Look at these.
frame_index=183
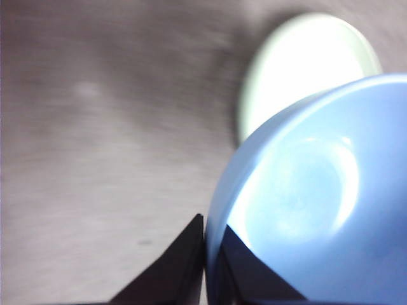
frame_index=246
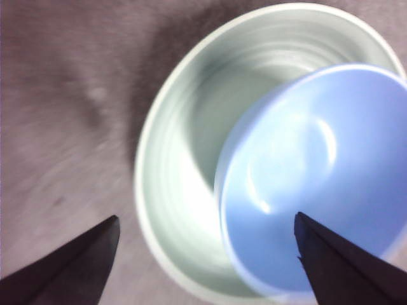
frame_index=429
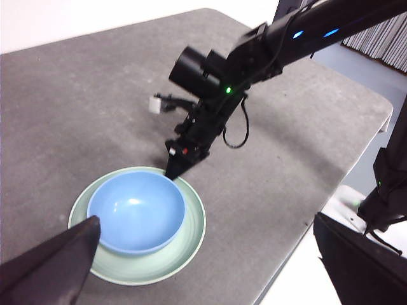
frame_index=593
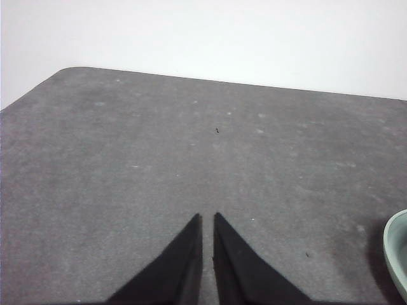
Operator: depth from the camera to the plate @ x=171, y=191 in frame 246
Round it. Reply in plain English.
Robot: It's about 18 centimeters away.
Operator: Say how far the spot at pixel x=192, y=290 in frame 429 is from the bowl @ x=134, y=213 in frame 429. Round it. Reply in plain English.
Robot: It's about 15 centimeters.
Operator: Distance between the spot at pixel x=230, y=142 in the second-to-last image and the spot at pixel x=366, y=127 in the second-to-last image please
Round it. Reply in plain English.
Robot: The distance is about 40 centimeters.
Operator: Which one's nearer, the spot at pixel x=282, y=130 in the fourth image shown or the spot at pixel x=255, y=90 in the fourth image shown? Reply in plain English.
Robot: The spot at pixel x=282, y=130 in the fourth image shown sits closer.
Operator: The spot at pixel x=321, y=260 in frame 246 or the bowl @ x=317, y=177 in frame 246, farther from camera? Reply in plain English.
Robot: It's the bowl @ x=317, y=177 in frame 246.
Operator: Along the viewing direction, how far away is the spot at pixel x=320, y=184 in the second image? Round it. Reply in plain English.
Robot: Estimated at 21 centimeters.
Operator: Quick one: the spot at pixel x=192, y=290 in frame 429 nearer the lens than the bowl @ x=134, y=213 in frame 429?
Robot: Yes.
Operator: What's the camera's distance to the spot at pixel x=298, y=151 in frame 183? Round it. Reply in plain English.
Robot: That's 16 centimeters.
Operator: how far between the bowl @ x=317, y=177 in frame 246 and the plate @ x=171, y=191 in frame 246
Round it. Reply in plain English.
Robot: roughly 10 centimeters
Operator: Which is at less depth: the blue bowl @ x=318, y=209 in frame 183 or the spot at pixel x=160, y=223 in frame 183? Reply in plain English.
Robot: The closer one is the blue bowl @ x=318, y=209 in frame 183.
